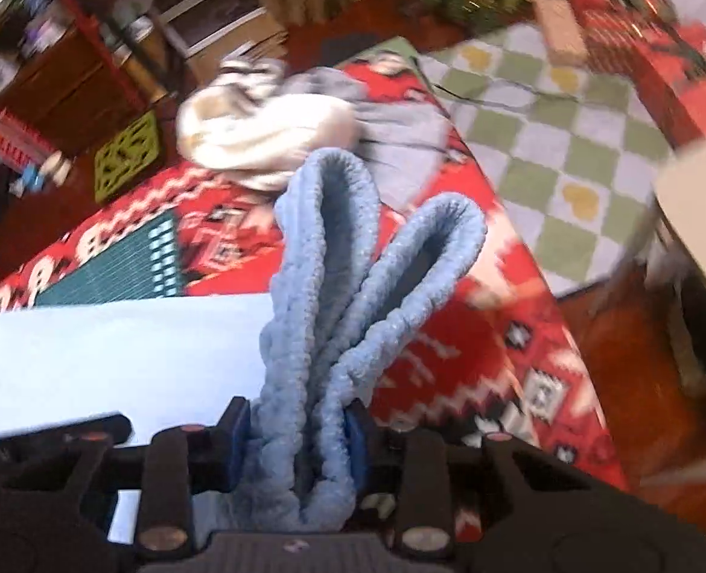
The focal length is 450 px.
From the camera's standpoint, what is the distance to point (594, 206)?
88.8 cm

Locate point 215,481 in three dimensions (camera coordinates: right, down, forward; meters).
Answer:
(-0.028, 0.040, 0.083)

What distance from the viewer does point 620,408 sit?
2.442 feet

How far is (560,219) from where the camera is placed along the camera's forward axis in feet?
2.965

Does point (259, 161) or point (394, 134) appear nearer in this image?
point (259, 161)

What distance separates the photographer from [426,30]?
1.266 meters

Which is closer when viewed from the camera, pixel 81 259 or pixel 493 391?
pixel 493 391

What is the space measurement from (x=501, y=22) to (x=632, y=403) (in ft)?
3.761

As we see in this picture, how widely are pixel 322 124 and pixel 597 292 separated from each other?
0.718 metres

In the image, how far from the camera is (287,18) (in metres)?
1.458

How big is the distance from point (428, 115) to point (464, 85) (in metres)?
0.791

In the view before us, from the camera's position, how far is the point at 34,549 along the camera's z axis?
41 millimetres

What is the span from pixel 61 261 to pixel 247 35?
1.318 metres

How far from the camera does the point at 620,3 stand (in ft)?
2.965

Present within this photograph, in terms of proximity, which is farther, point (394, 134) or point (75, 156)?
point (75, 156)

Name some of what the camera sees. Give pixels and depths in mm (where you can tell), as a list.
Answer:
- bunched ribbed waistband (341, 268)
- cream garment (263, 138): 358 mm

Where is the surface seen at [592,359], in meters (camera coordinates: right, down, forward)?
(0.487, 0.142, 0.800)

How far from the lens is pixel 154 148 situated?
4.480 feet
